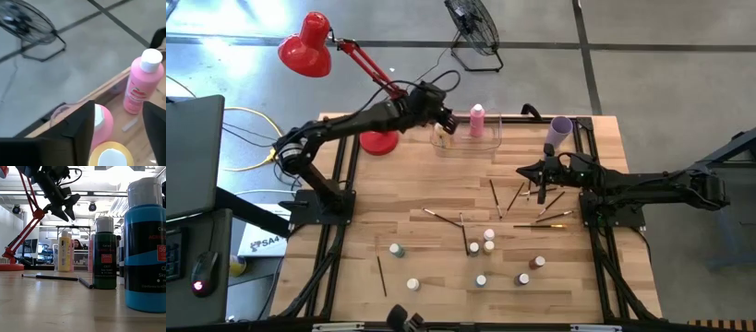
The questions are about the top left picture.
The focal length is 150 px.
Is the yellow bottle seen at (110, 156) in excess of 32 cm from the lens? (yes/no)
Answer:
No.
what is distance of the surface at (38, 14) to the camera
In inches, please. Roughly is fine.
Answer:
~46 in.
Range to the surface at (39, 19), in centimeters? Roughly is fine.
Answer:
~125 cm.
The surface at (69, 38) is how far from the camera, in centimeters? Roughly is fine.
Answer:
~170 cm.
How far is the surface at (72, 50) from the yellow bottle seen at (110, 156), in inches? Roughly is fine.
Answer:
~60 in.
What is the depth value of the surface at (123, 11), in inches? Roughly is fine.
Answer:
~74 in.
